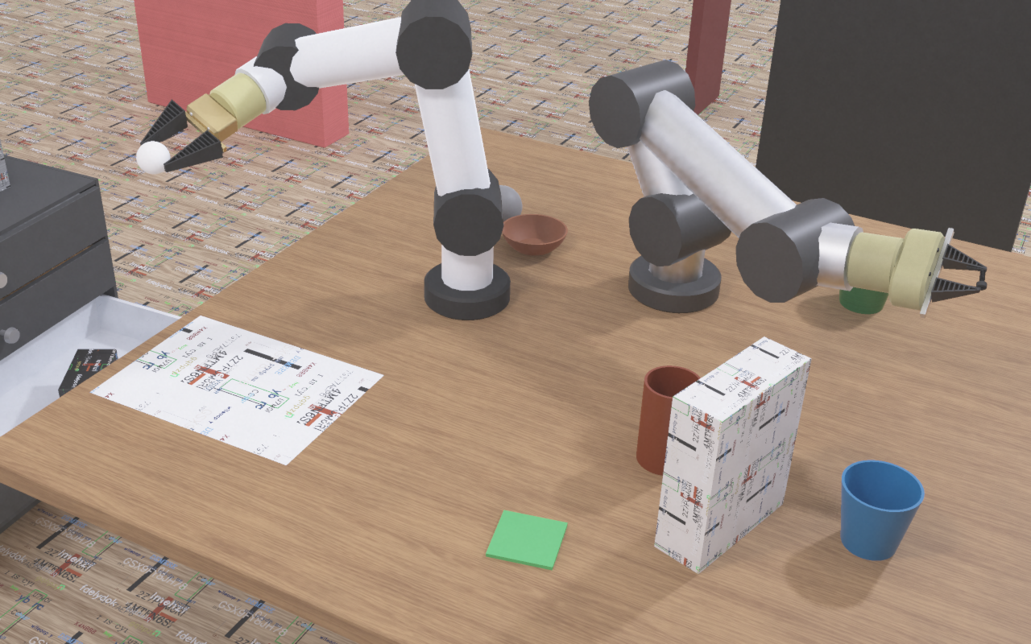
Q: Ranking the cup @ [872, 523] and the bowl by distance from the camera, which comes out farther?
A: bowl
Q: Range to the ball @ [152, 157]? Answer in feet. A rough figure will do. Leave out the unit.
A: 5
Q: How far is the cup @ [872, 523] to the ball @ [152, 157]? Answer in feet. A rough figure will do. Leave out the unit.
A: 3
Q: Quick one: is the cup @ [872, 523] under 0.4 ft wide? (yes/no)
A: Yes
